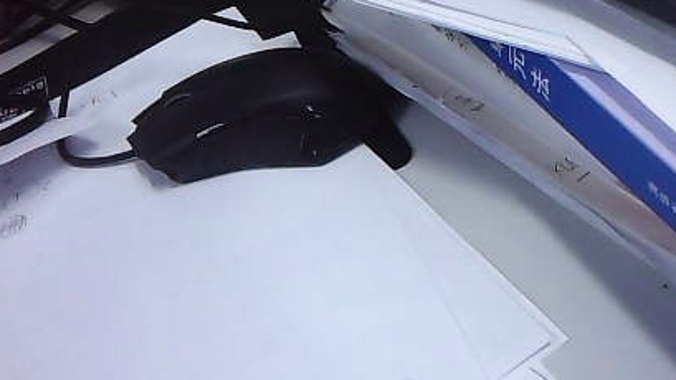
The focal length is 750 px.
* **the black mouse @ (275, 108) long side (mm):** 114
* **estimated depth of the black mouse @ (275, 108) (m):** 0.337
